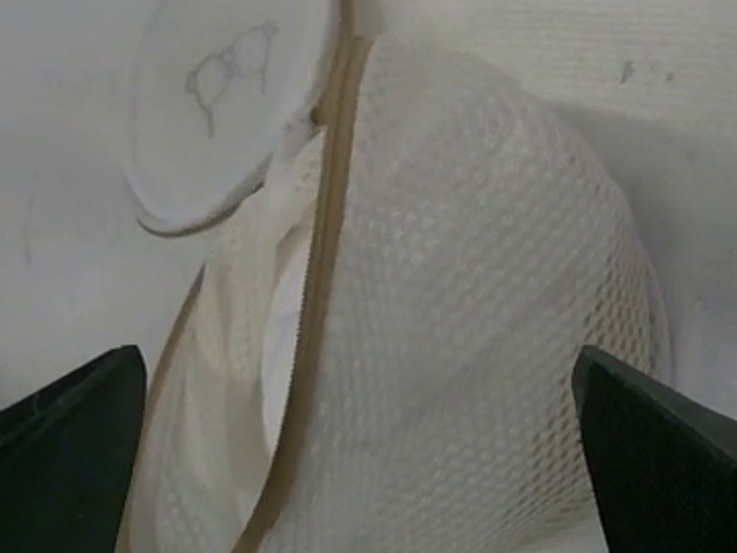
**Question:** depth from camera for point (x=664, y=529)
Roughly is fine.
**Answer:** 11 centimeters

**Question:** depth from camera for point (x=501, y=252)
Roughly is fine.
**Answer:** 19 centimeters

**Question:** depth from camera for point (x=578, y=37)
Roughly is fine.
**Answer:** 27 centimeters

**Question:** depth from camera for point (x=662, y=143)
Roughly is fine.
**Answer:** 26 centimeters

